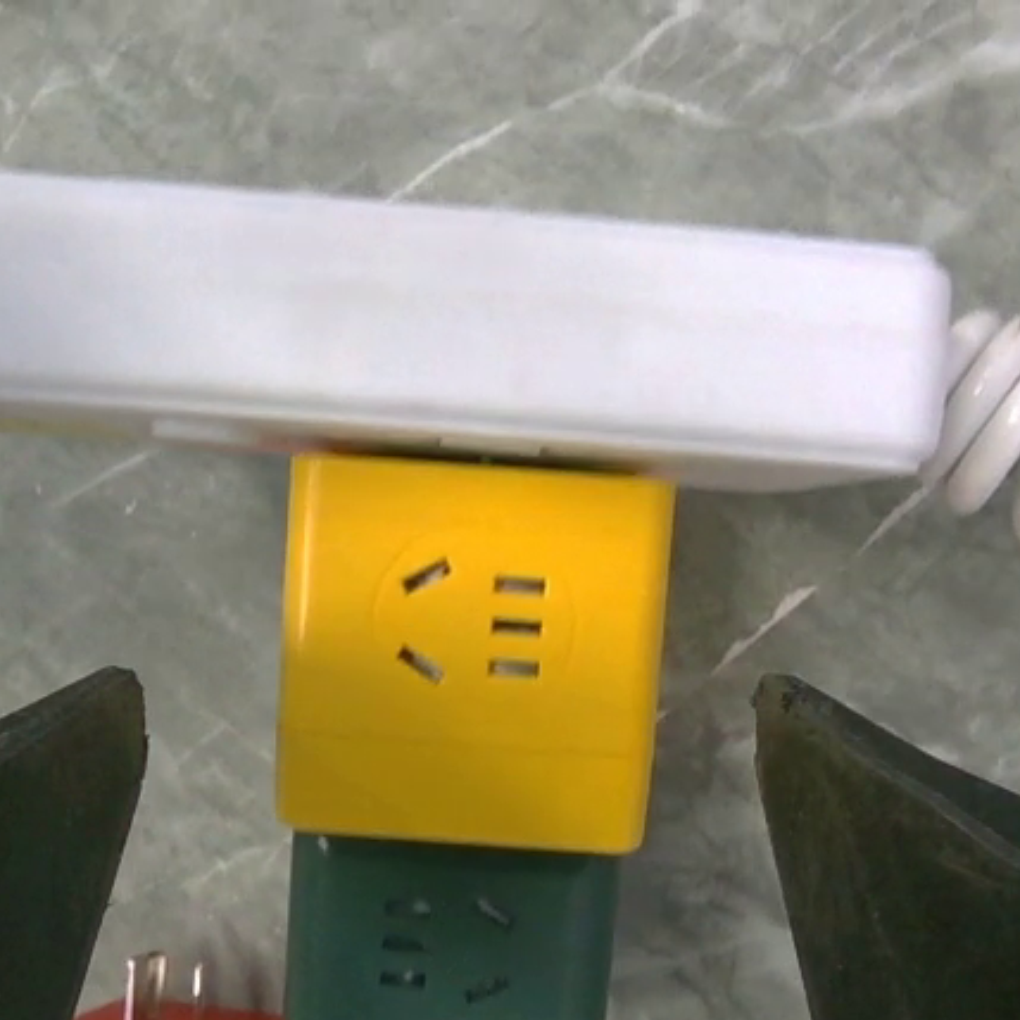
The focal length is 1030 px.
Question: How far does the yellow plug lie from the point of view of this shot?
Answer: 15.0 centimetres

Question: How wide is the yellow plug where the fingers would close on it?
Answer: 5.5 centimetres

